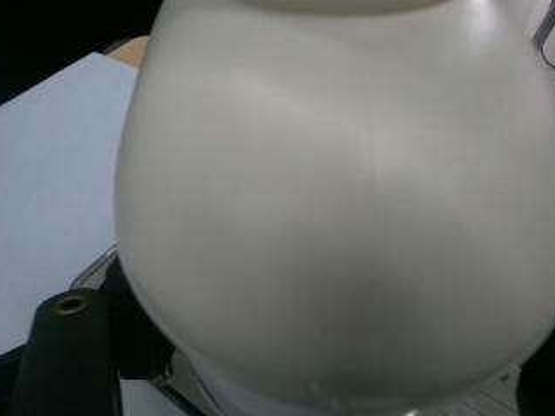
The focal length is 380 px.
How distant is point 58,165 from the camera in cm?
28.2

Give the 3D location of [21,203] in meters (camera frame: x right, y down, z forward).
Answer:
(-0.181, -0.003, 0.259)

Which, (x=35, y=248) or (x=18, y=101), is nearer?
(x=35, y=248)

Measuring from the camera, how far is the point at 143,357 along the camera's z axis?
7.3 centimetres

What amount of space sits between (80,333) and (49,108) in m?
0.33

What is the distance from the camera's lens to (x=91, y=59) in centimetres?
37.3

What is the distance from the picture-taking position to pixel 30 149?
293 millimetres

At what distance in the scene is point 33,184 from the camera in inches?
10.66

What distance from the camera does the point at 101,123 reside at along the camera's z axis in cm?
31.3

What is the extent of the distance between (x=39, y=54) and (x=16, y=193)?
1.01 m

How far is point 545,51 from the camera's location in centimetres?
156.7

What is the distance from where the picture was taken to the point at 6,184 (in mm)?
271

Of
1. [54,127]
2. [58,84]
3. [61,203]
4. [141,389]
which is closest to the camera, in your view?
[141,389]

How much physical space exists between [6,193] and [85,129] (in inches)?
3.13

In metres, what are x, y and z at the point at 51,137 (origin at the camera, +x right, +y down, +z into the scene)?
(-0.186, -0.058, 0.302)

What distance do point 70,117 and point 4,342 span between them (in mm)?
195

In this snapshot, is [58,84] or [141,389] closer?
[141,389]
